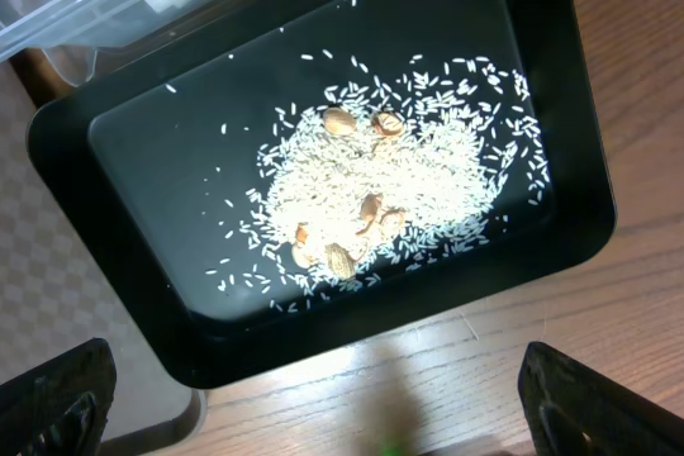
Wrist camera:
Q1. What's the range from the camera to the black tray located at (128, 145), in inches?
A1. approximately 10 in

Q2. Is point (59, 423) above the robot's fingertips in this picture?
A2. no

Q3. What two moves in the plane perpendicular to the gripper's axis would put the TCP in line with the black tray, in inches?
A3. left: 4 in, up: 1 in

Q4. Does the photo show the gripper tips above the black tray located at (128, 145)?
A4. no

